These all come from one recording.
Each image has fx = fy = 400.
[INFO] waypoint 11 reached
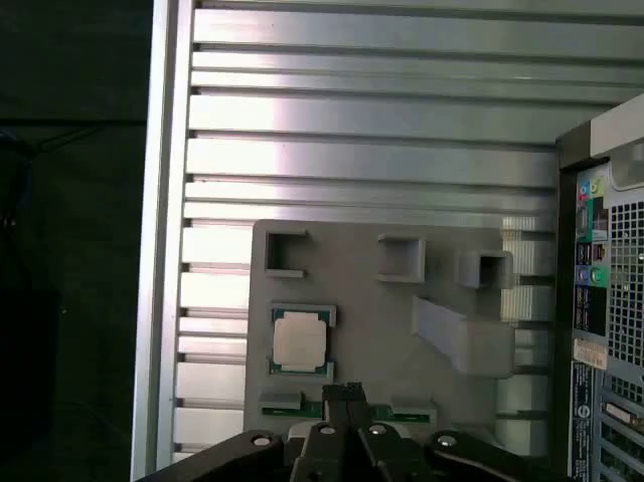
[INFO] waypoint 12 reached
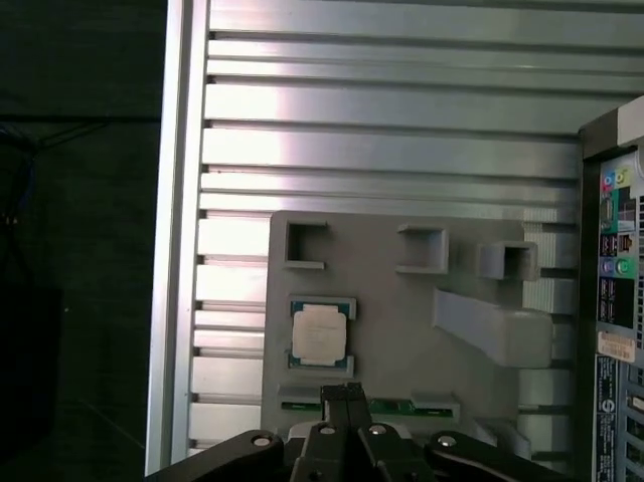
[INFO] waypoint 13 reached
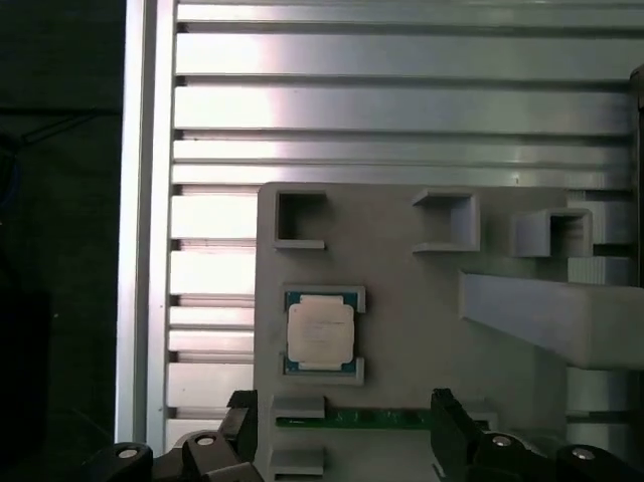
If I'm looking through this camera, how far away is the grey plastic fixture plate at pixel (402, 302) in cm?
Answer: Approx. 27.7 centimeters.
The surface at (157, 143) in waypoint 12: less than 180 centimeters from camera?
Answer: Yes.
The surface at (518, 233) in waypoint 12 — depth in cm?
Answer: Approx. 34.3 centimeters.
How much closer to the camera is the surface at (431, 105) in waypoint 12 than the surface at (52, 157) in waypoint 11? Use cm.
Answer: 85.7 centimeters.
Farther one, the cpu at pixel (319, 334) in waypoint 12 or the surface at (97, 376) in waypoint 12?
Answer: The surface at (97, 376) in waypoint 12.
